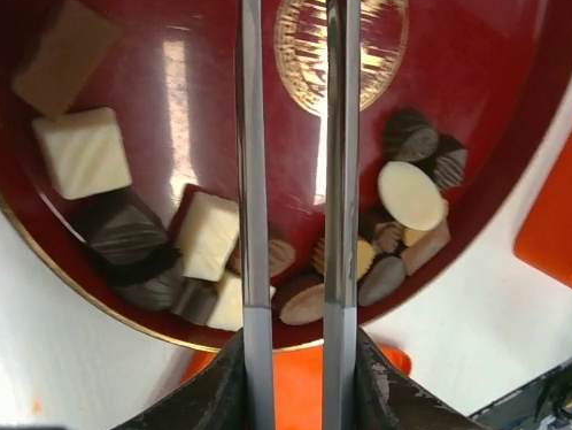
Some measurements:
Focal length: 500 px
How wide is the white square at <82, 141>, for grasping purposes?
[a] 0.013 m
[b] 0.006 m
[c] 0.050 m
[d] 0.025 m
d
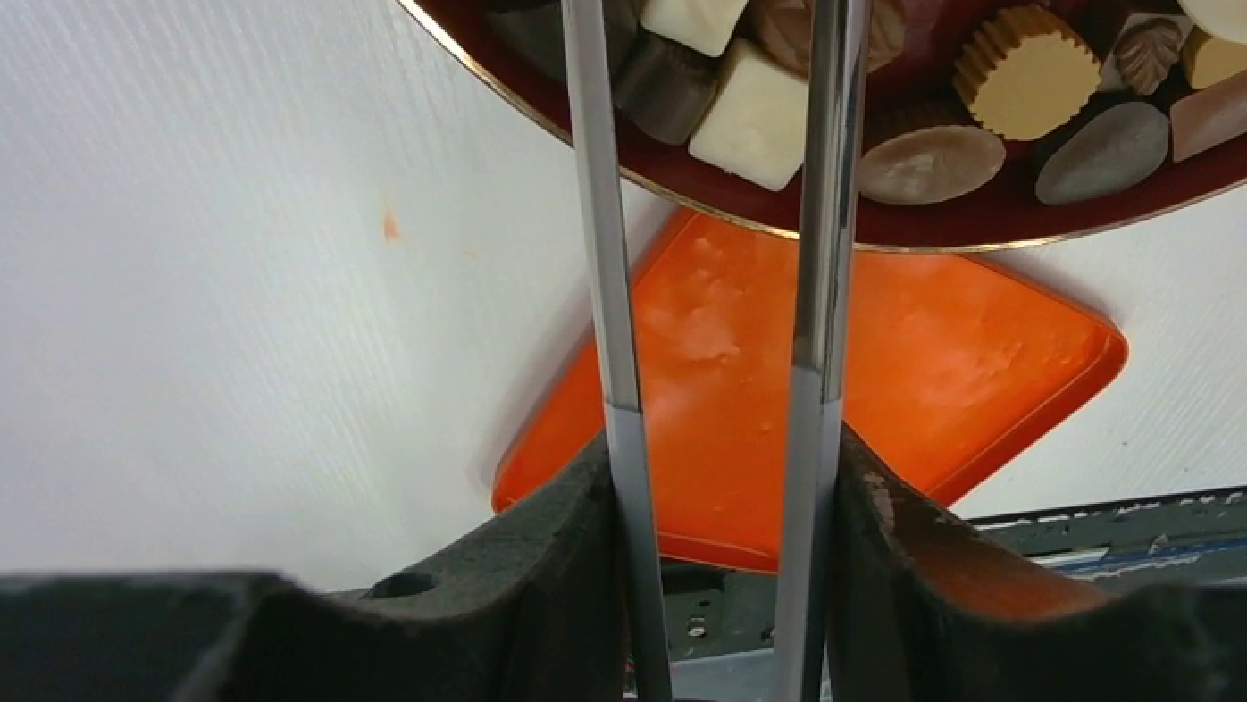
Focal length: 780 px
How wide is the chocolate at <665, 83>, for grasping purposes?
0.019 m
